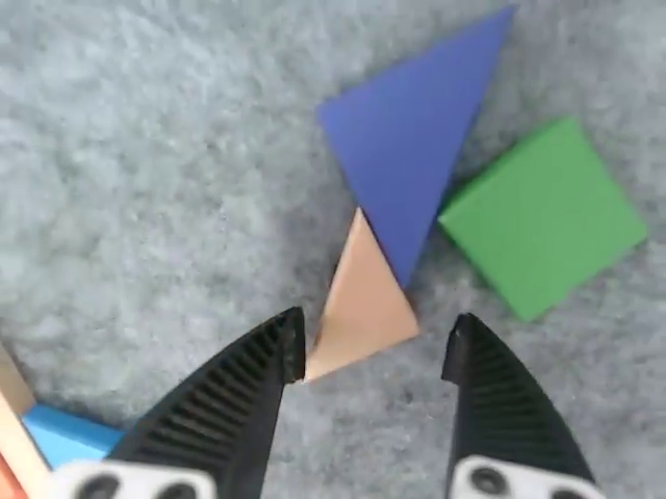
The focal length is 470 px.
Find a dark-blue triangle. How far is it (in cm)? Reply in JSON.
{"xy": [416, 136], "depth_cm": 11.1}
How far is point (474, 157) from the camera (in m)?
0.118
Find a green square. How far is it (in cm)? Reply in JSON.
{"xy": [541, 217], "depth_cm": 11.2}
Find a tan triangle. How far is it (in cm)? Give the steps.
Pixel: (361, 304)
Endpoints: (329, 293), (417, 322)
Size in the image = √((417 − 329)² + (322 − 293)²) = 93 px
Actual size ≈ 2.4 cm
Distance = focal length × actual size ÷ size in the image = 470 × 2.4 ÷ 93 = 12.1 cm
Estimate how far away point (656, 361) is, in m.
0.127
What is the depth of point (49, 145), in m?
0.123
